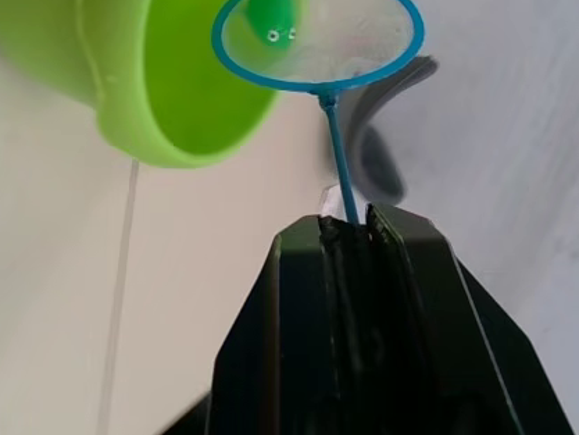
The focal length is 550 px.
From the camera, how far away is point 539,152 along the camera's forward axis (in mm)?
594

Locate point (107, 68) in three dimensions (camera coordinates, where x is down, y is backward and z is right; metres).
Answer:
(-0.047, -0.171, -0.057)

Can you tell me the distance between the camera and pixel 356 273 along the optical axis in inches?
2.91

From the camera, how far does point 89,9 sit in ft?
0.547

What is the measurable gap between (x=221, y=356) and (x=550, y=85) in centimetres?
60.6

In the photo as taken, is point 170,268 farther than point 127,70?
Yes

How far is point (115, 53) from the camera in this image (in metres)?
0.168

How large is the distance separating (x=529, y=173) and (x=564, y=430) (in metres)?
0.603

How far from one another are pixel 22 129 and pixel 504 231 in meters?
0.546

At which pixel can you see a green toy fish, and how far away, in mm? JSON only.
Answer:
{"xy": [268, 10], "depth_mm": 183}

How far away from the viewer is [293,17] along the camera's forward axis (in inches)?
7.33

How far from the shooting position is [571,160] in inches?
22.74

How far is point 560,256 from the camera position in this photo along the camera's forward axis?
60.2 centimetres

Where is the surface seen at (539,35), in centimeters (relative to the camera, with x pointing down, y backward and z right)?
(-19.5, -56.5, 26.8)

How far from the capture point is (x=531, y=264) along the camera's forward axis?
623 mm

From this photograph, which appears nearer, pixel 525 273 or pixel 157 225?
pixel 157 225

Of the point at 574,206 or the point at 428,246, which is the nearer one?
the point at 428,246

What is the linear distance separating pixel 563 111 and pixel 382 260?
586 millimetres
